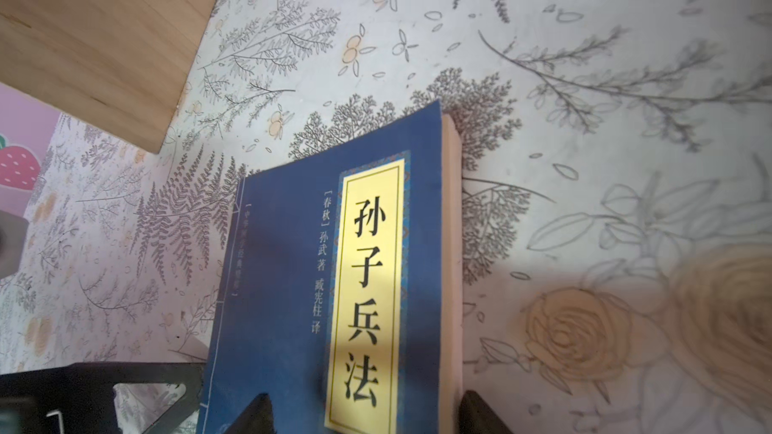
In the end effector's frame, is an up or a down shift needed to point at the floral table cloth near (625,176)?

Up

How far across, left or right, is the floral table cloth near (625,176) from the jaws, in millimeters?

Right by 84 millimeters

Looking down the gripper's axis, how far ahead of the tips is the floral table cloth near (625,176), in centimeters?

2.8 centimeters

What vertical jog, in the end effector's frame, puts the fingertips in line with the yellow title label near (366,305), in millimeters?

Up by 25 millimeters

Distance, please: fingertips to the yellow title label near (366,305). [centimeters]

3.2 centimeters

